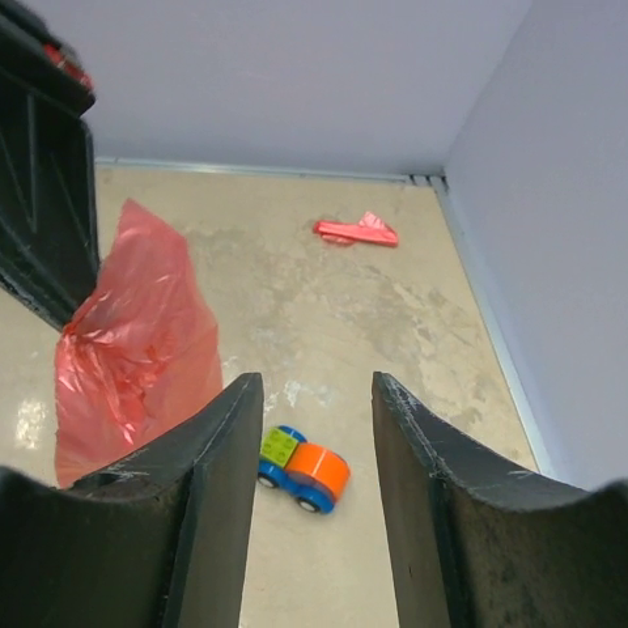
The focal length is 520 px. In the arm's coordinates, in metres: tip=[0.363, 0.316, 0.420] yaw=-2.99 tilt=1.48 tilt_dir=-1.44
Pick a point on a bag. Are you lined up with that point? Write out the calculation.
Bag: pixel (138, 365)
Where the gripper would land, going straight down: (214, 579)
Error right in the image: about -0.054 m
Error up in the image: about 0.012 m
Image right, in the arm's axes = (cos(yaw), sin(yaw)) = (cos(-2.99), sin(-2.99)) = (-0.989, -0.151)
Image up, in the arm's axes = (-sin(yaw), cos(yaw)) = (0.151, -0.989)
Move = error right * image right + error up * image up = -0.054 * (-0.989, -0.151) + 0.012 * (0.151, -0.989) = (0.055, -0.004) m
Target = tip + move = (0.363, 0.316) + (0.055, -0.004) = (0.418, 0.312) m
Length of the move = sqrt(0.055^2 + (-0.004)^2) = 0.055 m
Lined up (within 0.02 m)? 0.055 >= 0.02, so no
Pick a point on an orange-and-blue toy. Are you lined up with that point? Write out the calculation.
Orange-and-blue toy: pixel (295, 465)
Where the gripper would land, going straight down: (214, 579)
Error right in the image: about 0.064 m
Error up in the image: about 0.100 m
Image right, in the arm's axes = (cos(yaw), sin(yaw)) = (cos(-2.99), sin(-2.99)) = (-0.989, -0.151)
Image up, in the arm's axes = (-sin(yaw), cos(yaw)) = (0.151, -0.989)
Move = error right * image right + error up * image up = 0.064 * (-0.989, -0.151) + 0.100 * (0.151, -0.989) = (-0.048, -0.109) m
Target = tip + move = (0.363, 0.316) + (-0.048, -0.109) = (0.315, 0.207) m
Length of the move = sqrt((-0.048)^2 + (-0.109)^2) = 0.119 m
Lined up (within 0.02 m)? 0.119 >= 0.02, so no
